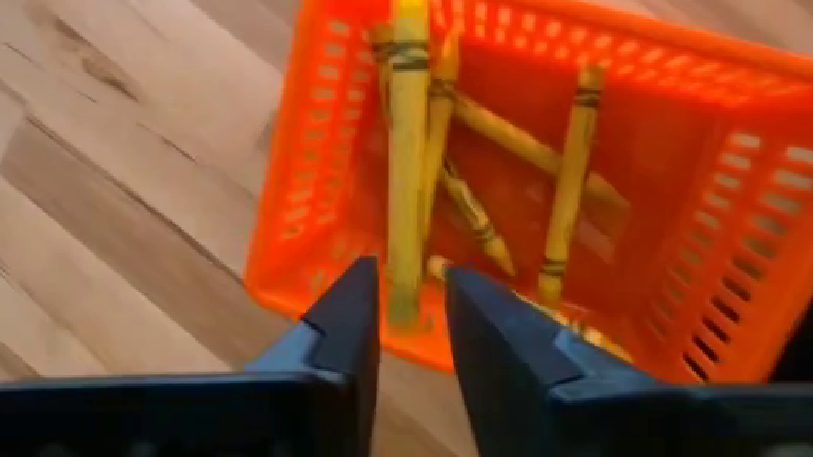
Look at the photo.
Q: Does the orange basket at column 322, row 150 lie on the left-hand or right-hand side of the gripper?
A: left
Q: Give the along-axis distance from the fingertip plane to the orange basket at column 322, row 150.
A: 7.0 centimeters
